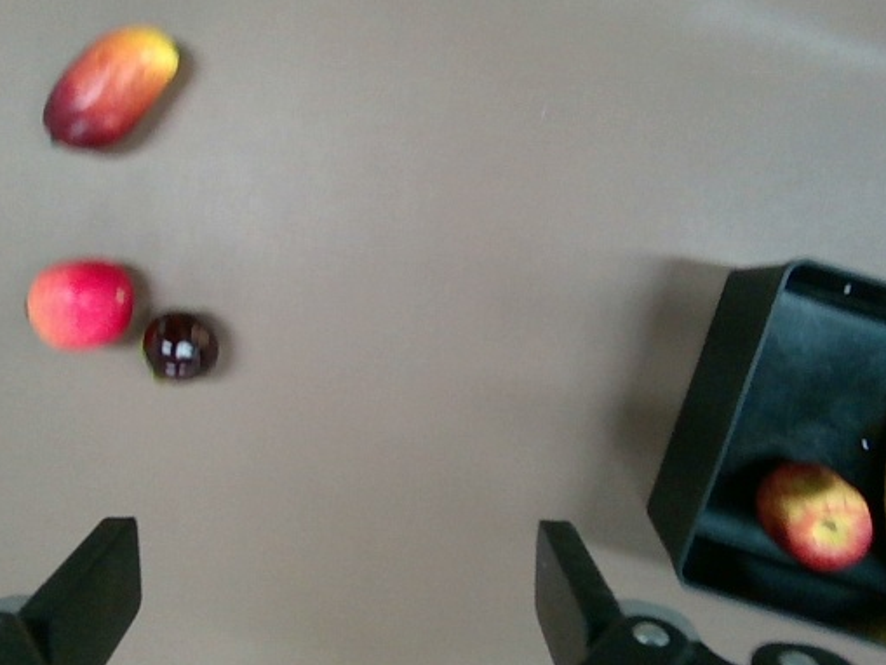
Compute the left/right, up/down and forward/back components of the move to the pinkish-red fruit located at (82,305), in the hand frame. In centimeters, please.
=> left 22.0 cm, up 2.7 cm, forward 35.9 cm
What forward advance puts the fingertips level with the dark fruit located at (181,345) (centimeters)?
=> 37.0 cm
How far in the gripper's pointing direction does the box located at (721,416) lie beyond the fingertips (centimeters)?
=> 31.0 cm
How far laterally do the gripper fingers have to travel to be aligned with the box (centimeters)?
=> right 25.3 cm
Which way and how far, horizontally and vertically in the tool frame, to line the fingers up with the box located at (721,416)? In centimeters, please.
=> right 25.3 cm, down 4.8 cm
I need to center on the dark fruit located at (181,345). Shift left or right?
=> left
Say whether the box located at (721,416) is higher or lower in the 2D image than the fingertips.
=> higher
